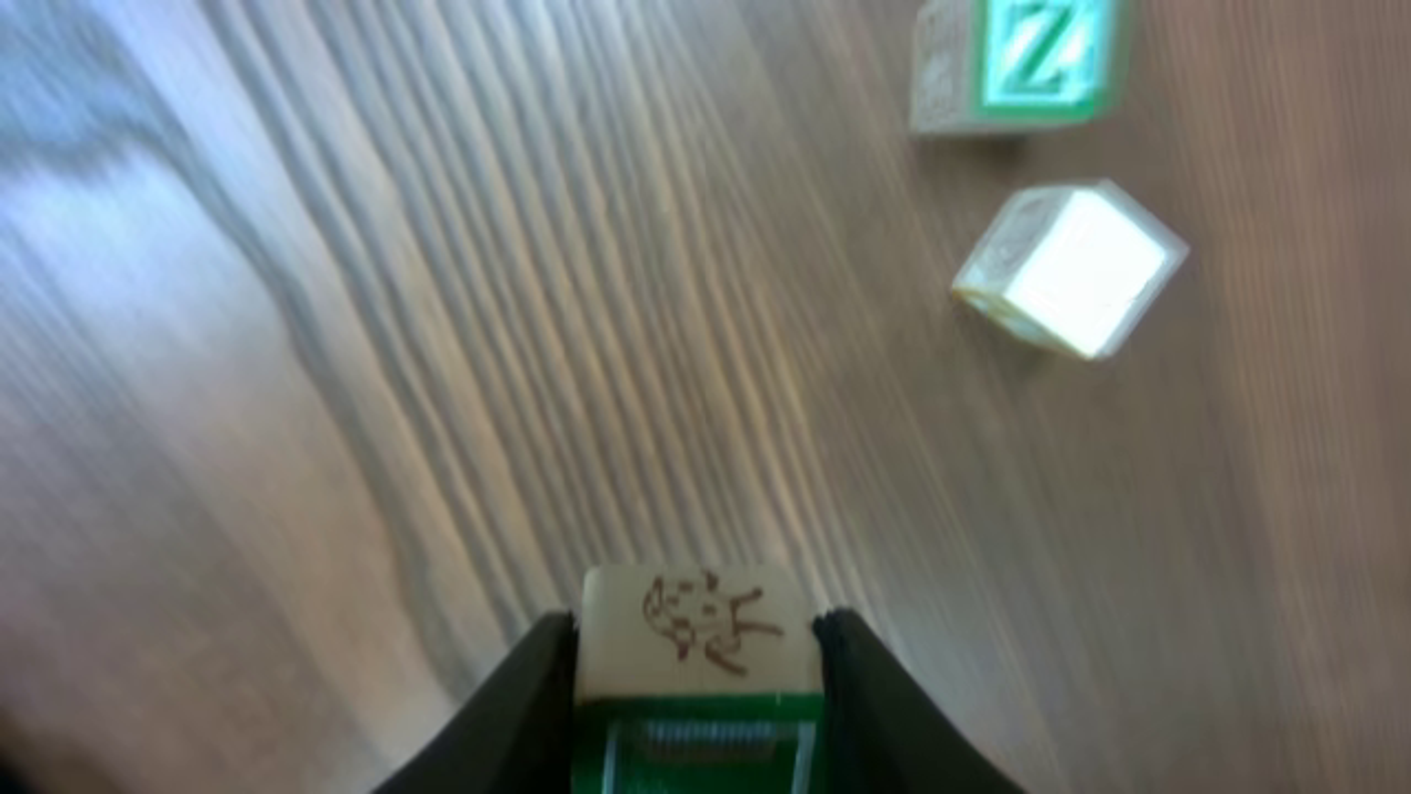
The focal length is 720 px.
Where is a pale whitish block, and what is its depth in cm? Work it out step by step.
Pixel: (1074, 261)
Opposite edges: (1001, 214), (1138, 315)
Size in pixels = √((1138 - 1001)² + (315 - 214)²) = 170 px
True size ≈ 4.1 cm
Distance = focal length × true size / size in pixels = 720 × 4.1 / 170 = 17.4 cm
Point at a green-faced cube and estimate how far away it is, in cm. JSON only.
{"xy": [1021, 58], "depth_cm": 14.9}
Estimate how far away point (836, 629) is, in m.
0.088
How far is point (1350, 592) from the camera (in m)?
0.236
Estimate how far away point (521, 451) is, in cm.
18.7
